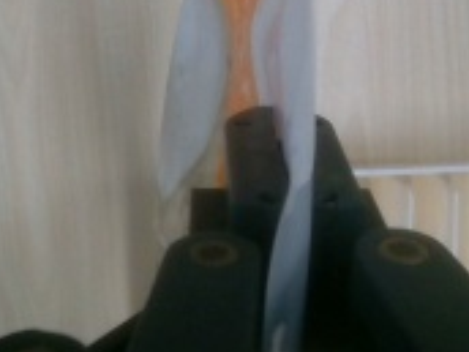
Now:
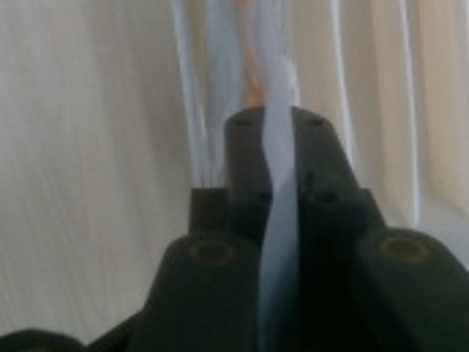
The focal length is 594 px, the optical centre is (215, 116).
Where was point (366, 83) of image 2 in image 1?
hidden
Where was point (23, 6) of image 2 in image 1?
[30, 190]
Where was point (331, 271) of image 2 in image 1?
on the gripper
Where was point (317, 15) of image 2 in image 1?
hidden
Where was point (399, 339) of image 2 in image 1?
on the gripper
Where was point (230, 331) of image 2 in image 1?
on the gripper
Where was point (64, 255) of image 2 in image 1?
out of view
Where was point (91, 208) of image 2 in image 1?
out of view
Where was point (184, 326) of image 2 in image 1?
on the gripper
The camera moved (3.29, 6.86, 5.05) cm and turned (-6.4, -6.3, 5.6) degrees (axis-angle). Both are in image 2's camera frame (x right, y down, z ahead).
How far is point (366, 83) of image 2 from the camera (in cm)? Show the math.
In image 1: hidden, so can't triangulate
Depth by eye: about 30.0 cm
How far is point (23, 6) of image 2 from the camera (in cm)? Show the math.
In image 1: (30, 190)
Lens distortion: small
Corrected for the turn = (30, 190) rotated by (6.4, 6.3, -5.6) degrees = (105, 136)
Parallax in y = 136 - 6 = 130 px
Pixels from centre = 136 - 116 = 20 px
Depth = (focal length * move down - pixels from centre * move ahead) / parallax = (594 * 6.86 - 20 * 5.05) / 130 = (4074.84 - 101) / 130 = 3973.84 / 130 = 30.6 cm
